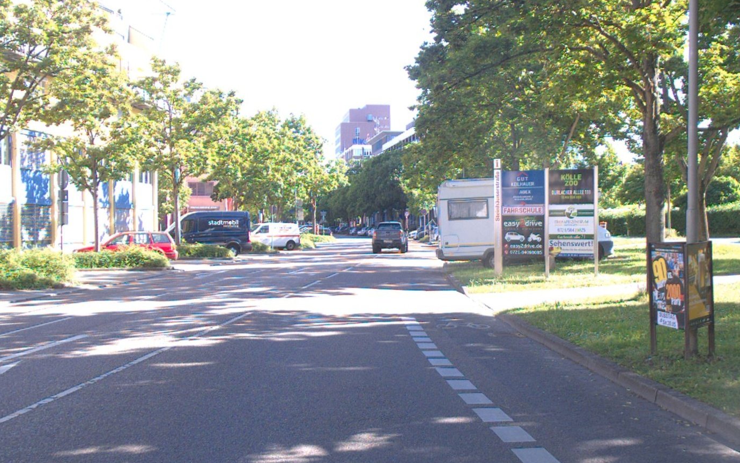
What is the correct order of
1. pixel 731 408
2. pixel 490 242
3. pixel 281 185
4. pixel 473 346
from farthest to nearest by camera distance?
pixel 281 185 → pixel 490 242 → pixel 473 346 → pixel 731 408

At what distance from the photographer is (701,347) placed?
32.0 ft

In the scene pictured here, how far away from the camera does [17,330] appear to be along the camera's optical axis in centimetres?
1466

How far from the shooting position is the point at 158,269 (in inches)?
1358

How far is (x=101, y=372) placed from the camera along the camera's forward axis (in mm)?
9498

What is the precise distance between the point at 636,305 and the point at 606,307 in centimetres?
59

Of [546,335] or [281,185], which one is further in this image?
[281,185]

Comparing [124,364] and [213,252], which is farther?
[213,252]

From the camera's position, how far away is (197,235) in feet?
154

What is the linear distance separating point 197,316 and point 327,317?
2378mm

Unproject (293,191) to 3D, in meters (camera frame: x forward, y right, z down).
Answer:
(71.17, -6.30, -3.12)

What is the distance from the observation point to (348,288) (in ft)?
72.2

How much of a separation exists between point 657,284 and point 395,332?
4.61m

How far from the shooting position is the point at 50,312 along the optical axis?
17927mm

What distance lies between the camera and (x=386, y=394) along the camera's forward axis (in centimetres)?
828

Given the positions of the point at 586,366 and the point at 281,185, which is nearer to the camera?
the point at 586,366

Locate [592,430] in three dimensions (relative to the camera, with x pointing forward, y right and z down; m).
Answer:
(6.70, 1.73, 1.47)

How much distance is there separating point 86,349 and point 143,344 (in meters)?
0.76

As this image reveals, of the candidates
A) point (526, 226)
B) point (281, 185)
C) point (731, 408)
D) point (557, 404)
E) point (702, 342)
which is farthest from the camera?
point (281, 185)

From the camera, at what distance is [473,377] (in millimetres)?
9164

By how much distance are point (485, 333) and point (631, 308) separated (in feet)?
10.7

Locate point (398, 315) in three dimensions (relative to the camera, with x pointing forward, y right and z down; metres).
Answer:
(15.93, 0.52, 1.47)

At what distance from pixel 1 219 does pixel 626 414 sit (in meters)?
38.4
